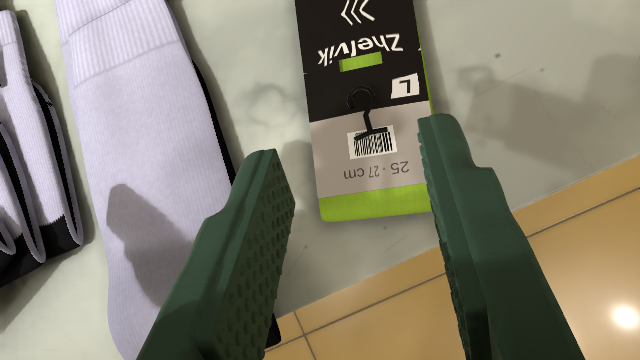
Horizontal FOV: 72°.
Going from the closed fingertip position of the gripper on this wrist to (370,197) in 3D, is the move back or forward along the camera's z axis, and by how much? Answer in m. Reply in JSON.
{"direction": "forward", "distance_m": 0.082}

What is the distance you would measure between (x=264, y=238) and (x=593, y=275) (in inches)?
38.03

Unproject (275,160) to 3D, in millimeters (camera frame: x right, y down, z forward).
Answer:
(-13, -6, 132)

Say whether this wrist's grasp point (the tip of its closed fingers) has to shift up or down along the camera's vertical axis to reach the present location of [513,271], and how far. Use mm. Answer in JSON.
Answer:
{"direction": "down", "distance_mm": 25}

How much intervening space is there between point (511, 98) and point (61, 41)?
0.927 ft

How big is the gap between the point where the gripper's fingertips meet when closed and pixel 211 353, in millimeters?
84

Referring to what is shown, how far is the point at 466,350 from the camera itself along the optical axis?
77 mm

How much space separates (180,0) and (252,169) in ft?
0.657

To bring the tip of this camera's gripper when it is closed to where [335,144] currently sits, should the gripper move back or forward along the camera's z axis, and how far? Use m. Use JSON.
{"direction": "forward", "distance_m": 0.090}

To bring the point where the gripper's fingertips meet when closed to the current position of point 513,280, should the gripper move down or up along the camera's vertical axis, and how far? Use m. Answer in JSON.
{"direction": "down", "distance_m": 0.027}

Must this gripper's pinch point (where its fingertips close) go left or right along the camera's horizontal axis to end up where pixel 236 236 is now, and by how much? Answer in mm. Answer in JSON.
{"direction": "left", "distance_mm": 30}

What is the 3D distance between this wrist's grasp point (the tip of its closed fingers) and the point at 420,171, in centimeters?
8.8

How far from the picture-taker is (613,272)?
872 mm

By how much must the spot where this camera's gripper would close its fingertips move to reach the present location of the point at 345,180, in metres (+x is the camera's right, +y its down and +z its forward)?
(0.003, 0.011, 0.086)

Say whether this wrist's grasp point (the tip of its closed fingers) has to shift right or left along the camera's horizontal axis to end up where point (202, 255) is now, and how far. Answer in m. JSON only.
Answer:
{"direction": "left", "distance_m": 0.036}

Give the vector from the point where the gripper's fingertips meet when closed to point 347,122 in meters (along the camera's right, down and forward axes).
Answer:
(0.004, -0.020, 0.090)

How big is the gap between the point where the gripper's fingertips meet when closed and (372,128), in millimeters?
88

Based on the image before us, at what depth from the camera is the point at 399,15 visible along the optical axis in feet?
0.774

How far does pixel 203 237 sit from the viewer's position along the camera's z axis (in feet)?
0.336

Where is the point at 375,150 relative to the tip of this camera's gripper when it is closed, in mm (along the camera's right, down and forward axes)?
(18, -4, 85)
